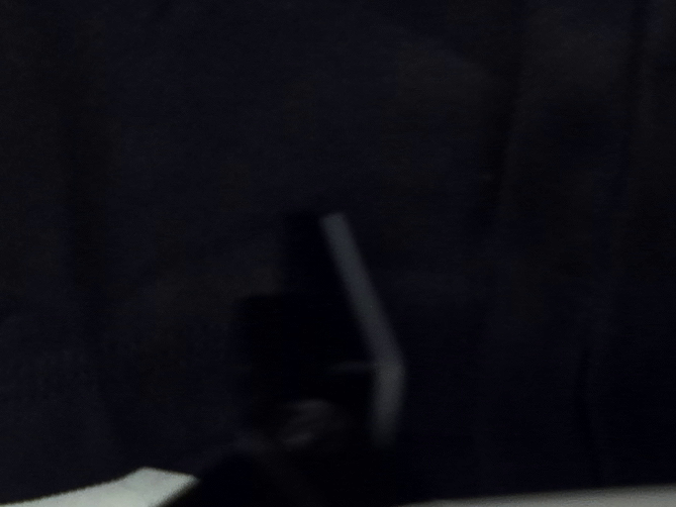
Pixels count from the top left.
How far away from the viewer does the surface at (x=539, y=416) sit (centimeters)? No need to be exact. Roughly 20 cm from the viewpoint.
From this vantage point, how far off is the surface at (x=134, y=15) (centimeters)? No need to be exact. Approximately 16 cm.
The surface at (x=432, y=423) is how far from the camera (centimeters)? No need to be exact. About 19 cm from the camera.
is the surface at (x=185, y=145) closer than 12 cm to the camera no
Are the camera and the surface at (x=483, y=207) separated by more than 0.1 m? yes
